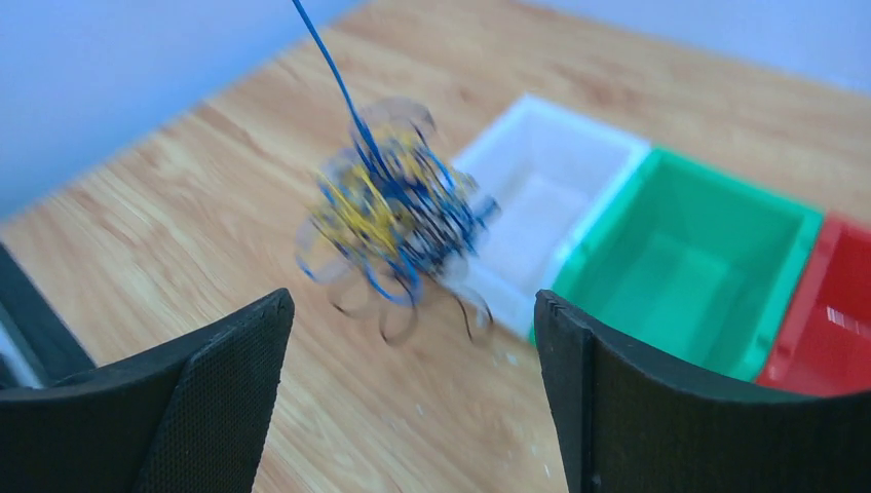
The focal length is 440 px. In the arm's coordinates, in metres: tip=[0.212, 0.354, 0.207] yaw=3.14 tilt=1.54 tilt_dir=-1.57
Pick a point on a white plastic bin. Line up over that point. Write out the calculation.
White plastic bin: at (552, 161)
Where the gripper would land: (447, 451)
Error right in the picture ~ 0.107 m
Error up in the picture ~ 0.247 m
Picture right, in the arm's axes = (cos(yaw), sin(yaw)) = (cos(3.14), sin(3.14)) = (-1.000, 0.002)
Picture up, in the arm's axes = (-sin(yaw), cos(yaw)) = (-0.002, -1.000)
Move = error right * picture right + error up * picture up = 0.107 * (-1.000, 0.002) + 0.247 * (-0.002, -1.000) = (-0.107, -0.247) m
Goal = tip + move = (0.212, 0.354) + (-0.107, -0.247) = (0.105, 0.107) m
Distance to move = sqrt((-0.107)**2 + (-0.247)**2) = 0.269 m
Lined up already (within 0.02 m)? 0.269 >= 0.02, so no
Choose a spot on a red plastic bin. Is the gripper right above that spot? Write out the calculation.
Red plastic bin: at (818, 365)
Where the gripper would land: (447, 451)
Error right in the picture ~ 0.267 m
Error up in the picture ~ 0.051 m
Picture right, in the arm's axes = (cos(yaw), sin(yaw)) = (cos(3.14), sin(3.14)) = (-1.000, 0.002)
Picture up, in the arm's axes = (-sin(yaw), cos(yaw)) = (-0.002, -1.000)
Move = error right * picture right + error up * picture up = 0.267 * (-1.000, 0.002) + 0.051 * (-0.002, -1.000) = (-0.267, -0.050) m
Goal = tip + move = (0.212, 0.354) + (-0.267, -0.050) = (-0.055, 0.304) m
Distance to move = sqrt((-0.267)**2 + (-0.050)**2) = 0.272 m
Lined up (within 0.02 m)? 0.272 >= 0.02, so no
